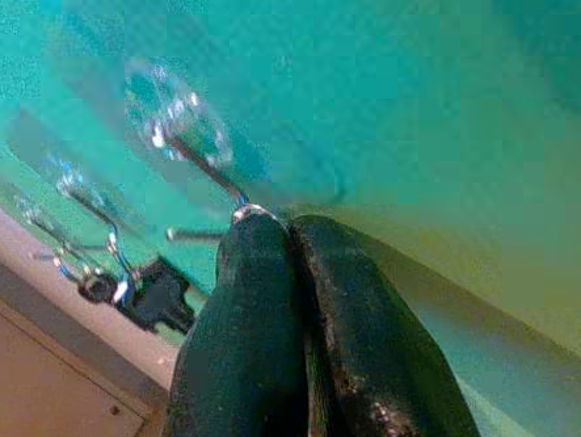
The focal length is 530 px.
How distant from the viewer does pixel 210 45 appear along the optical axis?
0.077m

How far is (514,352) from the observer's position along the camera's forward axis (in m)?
0.097

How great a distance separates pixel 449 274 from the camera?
0.090m

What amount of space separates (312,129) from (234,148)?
0.070ft

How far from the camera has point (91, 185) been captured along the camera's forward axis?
0.573 feet

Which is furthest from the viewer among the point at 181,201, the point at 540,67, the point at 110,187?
the point at 110,187

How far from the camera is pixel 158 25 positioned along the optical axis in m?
0.080

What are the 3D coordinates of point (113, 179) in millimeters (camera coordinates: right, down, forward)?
(-51, -11, 150)

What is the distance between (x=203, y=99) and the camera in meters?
0.089

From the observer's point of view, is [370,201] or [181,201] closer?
[370,201]

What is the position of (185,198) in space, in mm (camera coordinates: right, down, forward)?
(-25, -5, 125)

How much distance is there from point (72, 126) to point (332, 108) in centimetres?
8.6

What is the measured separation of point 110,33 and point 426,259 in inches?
2.58

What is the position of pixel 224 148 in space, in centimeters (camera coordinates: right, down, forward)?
(-1.2, -1.3, 9.7)

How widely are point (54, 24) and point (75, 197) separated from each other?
11.4 centimetres

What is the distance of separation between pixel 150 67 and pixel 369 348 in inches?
2.31

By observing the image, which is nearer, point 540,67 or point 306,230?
point 540,67

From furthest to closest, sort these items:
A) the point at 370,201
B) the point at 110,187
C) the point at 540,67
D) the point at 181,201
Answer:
the point at 110,187 > the point at 181,201 > the point at 370,201 > the point at 540,67

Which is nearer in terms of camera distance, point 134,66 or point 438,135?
point 438,135

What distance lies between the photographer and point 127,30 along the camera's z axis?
0.085 meters

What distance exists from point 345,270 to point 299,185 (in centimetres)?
2.0

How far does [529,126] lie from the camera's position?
0.060m

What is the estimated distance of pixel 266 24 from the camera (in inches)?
2.69
